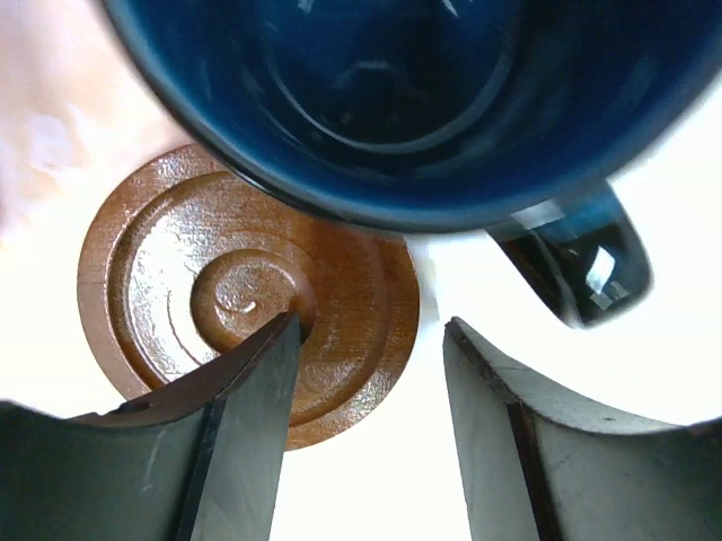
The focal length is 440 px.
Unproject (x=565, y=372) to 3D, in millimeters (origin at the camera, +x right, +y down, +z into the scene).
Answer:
(76, 39, 166)

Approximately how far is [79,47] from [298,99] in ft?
0.210

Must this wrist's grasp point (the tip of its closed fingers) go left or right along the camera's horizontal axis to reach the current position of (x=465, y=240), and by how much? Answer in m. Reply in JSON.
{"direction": "right", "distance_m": 0.032}

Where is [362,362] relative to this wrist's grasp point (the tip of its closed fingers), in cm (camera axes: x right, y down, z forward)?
(-0.2, 1.2, 0.1)

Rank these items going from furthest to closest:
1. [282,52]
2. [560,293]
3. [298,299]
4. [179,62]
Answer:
[298,299], [282,52], [560,293], [179,62]

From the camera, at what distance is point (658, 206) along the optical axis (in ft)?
0.487

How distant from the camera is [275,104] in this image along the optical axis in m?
0.124

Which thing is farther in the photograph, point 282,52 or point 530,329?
point 530,329

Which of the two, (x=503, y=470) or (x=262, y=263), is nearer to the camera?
(x=503, y=470)

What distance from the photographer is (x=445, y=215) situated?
0.203 ft

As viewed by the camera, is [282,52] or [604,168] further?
[282,52]

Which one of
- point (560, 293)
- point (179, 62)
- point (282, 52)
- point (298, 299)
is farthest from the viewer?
point (298, 299)

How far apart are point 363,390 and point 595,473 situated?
10.9 centimetres

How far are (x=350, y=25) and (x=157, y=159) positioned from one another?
69 mm

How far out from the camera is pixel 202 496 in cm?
6.7

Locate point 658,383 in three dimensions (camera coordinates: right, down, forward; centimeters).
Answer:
(11.4, 4.4, 17.0)

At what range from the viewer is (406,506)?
0.598 ft

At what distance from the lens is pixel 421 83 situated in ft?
0.422

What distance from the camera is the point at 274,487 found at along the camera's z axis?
11.4 cm

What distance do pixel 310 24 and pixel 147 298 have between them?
0.318 feet

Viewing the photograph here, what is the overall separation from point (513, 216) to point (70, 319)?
152mm

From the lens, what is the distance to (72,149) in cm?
13.3

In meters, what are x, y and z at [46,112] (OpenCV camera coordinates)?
(-0.095, -0.047, 0.129)

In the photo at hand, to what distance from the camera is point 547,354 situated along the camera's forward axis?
0.537ft

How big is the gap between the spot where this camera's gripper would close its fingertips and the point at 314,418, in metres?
0.038

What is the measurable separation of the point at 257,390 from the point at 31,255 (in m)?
0.101

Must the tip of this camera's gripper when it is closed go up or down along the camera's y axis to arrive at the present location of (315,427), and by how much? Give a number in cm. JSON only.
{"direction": "down", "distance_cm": 3.6}
